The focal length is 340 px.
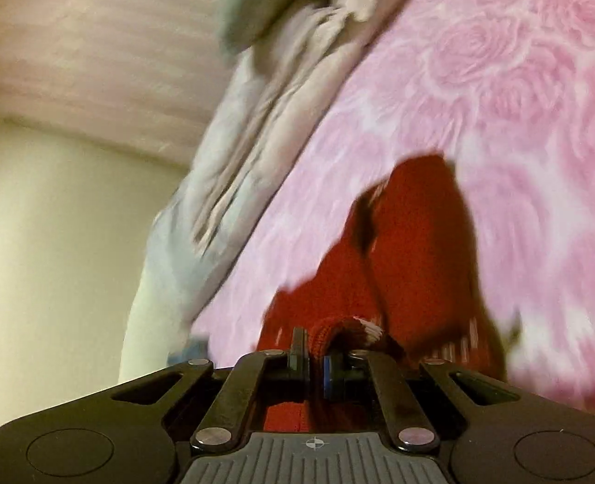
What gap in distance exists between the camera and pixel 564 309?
184mm

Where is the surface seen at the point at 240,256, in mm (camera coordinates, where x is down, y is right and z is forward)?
(40, -158, 954)

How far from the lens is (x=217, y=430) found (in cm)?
5.8

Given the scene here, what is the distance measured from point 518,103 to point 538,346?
215mm

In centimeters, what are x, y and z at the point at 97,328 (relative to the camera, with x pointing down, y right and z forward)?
(35.8, -86.1, 126.8)

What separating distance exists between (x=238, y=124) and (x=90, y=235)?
1.239m

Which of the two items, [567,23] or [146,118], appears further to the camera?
[146,118]

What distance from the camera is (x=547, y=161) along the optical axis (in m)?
0.220

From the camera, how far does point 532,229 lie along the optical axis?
224 millimetres

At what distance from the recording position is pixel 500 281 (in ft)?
0.800

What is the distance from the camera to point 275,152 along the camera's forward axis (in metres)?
0.729

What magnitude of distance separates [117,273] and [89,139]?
43.87 inches

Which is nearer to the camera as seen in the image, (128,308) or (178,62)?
(128,308)

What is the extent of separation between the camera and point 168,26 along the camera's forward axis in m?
1.506

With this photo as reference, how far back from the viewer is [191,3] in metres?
1.421

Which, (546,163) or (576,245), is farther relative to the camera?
(546,163)

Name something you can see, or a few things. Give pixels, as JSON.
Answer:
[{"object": "knit", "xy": [417, 234]}]

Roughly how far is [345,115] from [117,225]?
1.501 metres
